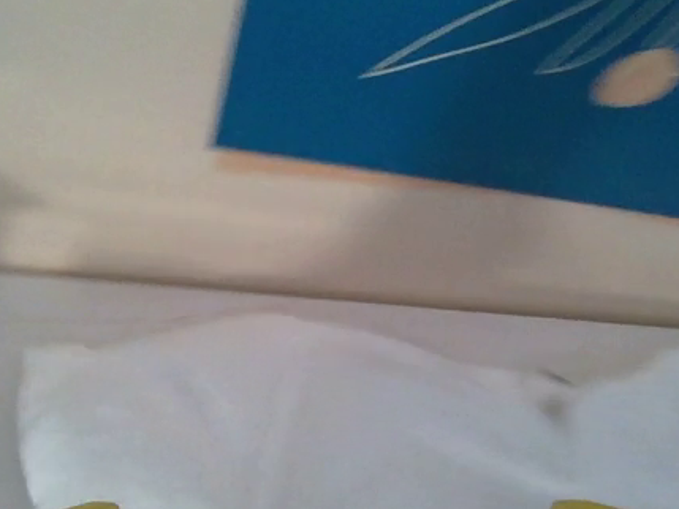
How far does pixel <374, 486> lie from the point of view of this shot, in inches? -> Approx. 14.4 inches.
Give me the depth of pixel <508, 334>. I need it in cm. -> Approx. 46.4 centimeters.
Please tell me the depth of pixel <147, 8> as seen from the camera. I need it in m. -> Approx. 0.243 meters.
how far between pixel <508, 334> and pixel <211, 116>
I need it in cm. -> Approx. 28.3 centimeters.
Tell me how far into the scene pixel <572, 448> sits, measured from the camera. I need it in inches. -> Approx. 16.8 inches.
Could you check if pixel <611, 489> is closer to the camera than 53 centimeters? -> Yep.
